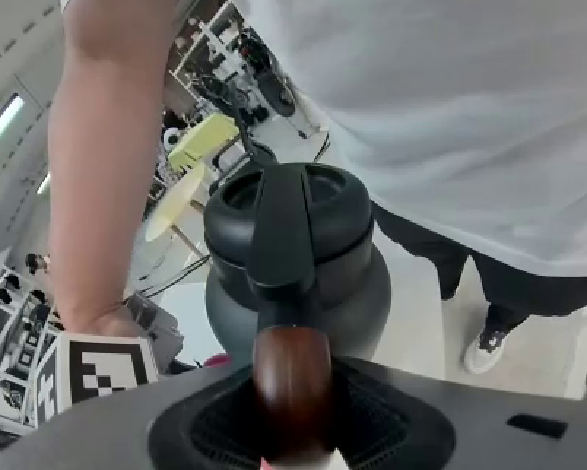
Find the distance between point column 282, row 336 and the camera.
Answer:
0.077 metres
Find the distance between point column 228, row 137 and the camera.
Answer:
2.428 metres
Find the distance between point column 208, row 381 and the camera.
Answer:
0.073 metres
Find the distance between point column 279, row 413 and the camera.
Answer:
0.071 metres
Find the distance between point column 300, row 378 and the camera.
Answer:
0.072 metres
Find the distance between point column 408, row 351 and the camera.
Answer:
0.214 metres
